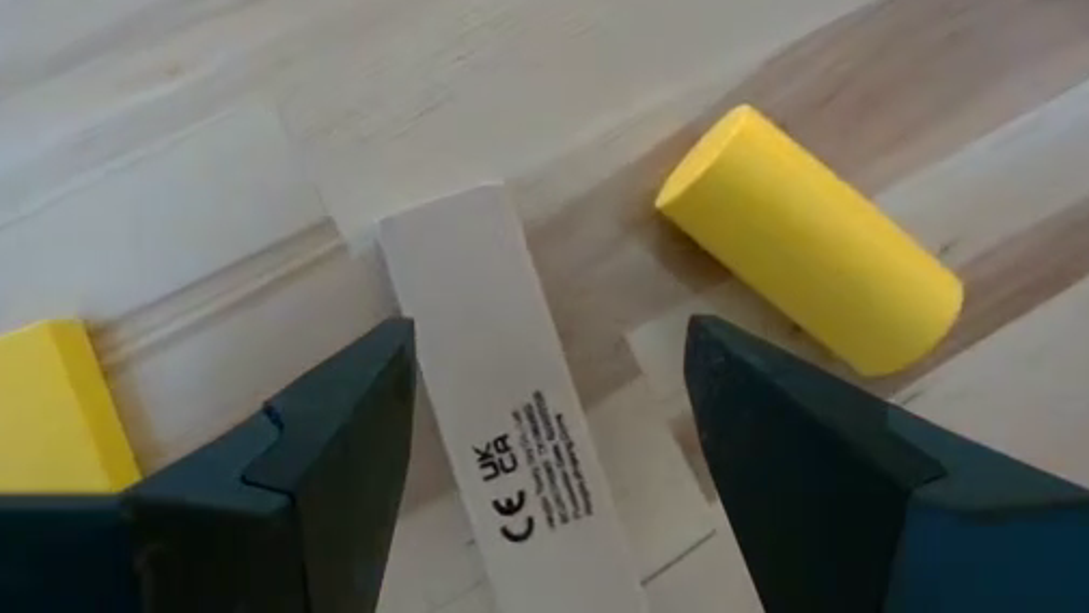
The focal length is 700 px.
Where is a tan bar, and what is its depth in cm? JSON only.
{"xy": [497, 402], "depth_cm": 15.6}
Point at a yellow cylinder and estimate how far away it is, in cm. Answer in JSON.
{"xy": [811, 242], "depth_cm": 14.2}
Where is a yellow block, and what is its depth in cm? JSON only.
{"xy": [18, 409], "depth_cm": 13.2}
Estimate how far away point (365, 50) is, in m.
0.160
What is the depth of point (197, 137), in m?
0.154
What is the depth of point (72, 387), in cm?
13.4
